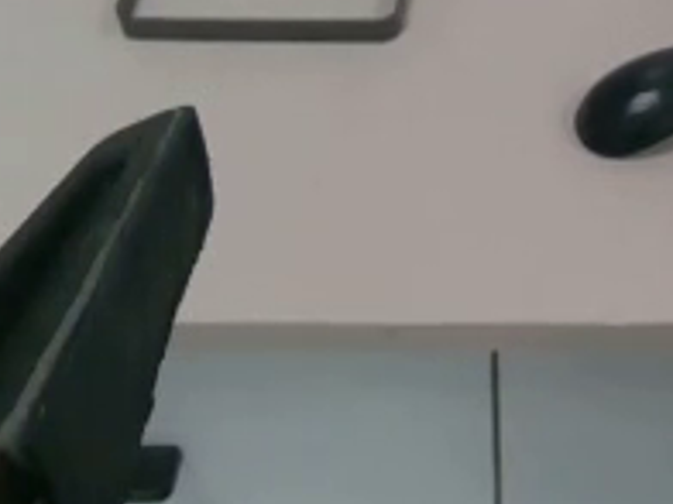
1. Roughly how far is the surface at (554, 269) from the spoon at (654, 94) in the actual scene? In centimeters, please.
Between the surface at (554, 269) and the spoon at (654, 94), the distance is 7.6 centimeters.
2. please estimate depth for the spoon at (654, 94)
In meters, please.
Seen from the camera, the spoon at (654, 94) lies at a depth of 0.385 meters.
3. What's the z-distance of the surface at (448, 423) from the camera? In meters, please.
The distance between the lens and the surface at (448, 423) is 0.451 meters.
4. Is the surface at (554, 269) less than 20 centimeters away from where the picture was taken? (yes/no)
no
